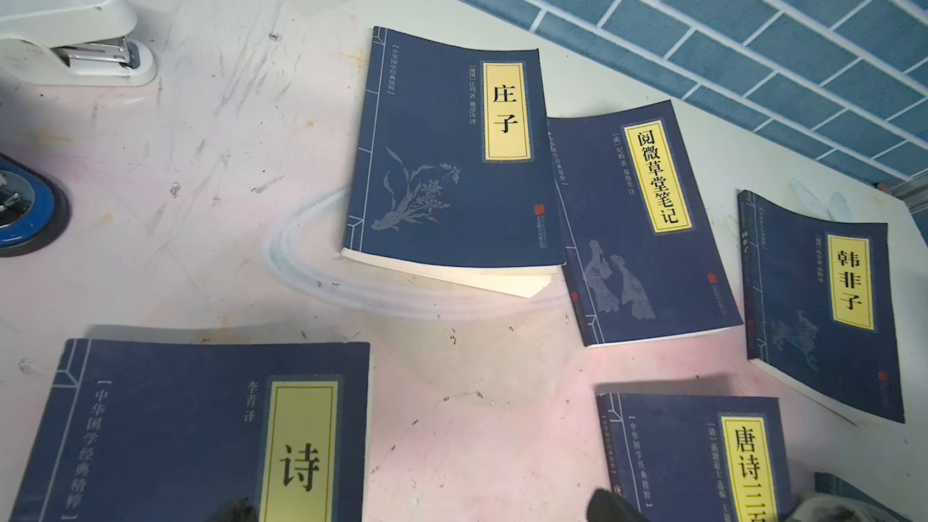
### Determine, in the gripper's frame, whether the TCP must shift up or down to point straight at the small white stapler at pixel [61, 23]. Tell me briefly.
Move the gripper up.

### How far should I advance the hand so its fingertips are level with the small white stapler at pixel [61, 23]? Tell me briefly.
14.9 cm in the pointing direction.

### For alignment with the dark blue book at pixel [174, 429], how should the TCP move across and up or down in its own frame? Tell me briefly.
You'd move 10.2 cm left and 2.8 cm down.

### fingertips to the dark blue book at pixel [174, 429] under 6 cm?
no

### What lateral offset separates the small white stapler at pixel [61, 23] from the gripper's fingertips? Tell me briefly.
About 17.1 cm left, I think.

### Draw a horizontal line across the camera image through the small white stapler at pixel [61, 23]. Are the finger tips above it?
No.

